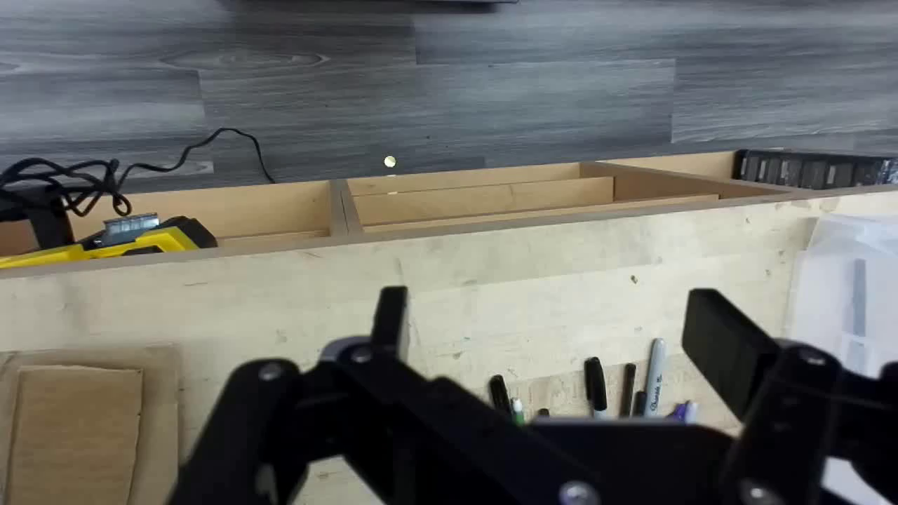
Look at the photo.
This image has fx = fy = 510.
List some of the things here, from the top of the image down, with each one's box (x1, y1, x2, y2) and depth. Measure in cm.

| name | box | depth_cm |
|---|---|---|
| yellow black power tool | [0, 214, 217, 269] | 55.6 |
| clear plastic container | [784, 215, 898, 505] | 51.1 |
| marker pen | [645, 338, 666, 417] | 47.4 |
| brown cardboard sheet | [0, 345, 180, 505] | 37.3 |
| marker pen | [584, 357, 608, 419] | 45.9 |
| marker pen | [620, 363, 636, 417] | 47.2 |
| brown cardboard sheet | [6, 365, 142, 505] | 35.2 |

